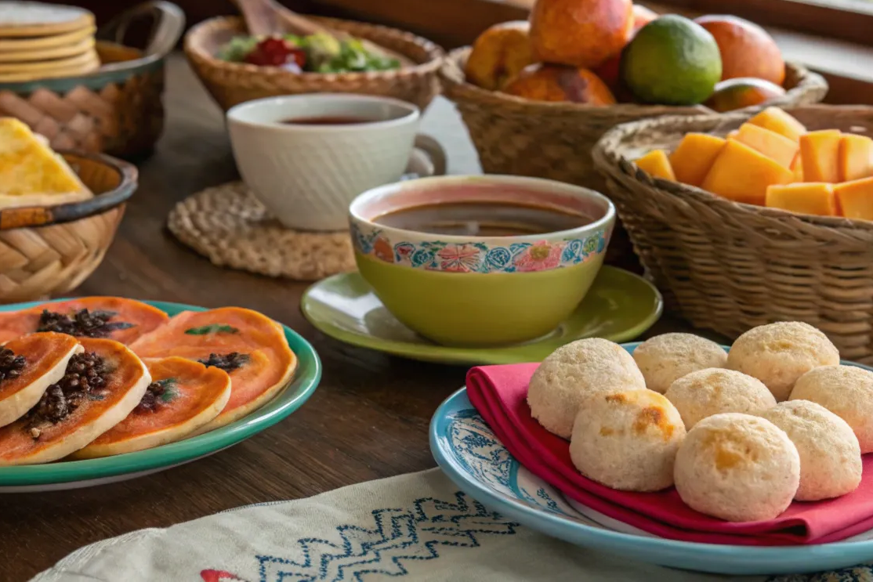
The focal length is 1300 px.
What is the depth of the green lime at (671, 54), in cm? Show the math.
Edge pixels: (621, 60), (722, 60)
True size ≈ 8.2 cm
Size in the image = 722 - 621 = 101 px
Depth = focal length * true size / size in the image = 1300 * 8.2 / 101 = 105.5 cm
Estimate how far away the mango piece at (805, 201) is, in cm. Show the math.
Edge pixels: (765, 197), (835, 199)
True size ≈ 4.4 cm
Size in the image = sqrt((835 - 765)^2 + (199 - 197)^2) = 70 px
Depth = focal length * true size / size in the image = 1300 * 4.4 / 70 = 81.7 cm
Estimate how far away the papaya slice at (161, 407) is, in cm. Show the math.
Edge pixels: (72, 457), (229, 376)
True size ≈ 9.0 cm
Size in the image = sqrt((229 - 72)^2 + (457 - 376)^2) = 177 px
Depth = focal length * true size / size in the image = 1300 * 9.0 / 177 = 66.1 cm
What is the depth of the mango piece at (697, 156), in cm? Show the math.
Edge pixels: (706, 133), (679, 181)
True size ≈ 3.8 cm
Size in the image = sqrt((706 - 679)^2 + (181 - 133)^2) = 55 px
Depth = focal length * true size / size in the image = 1300 * 3.8 / 55 = 89.8 cm
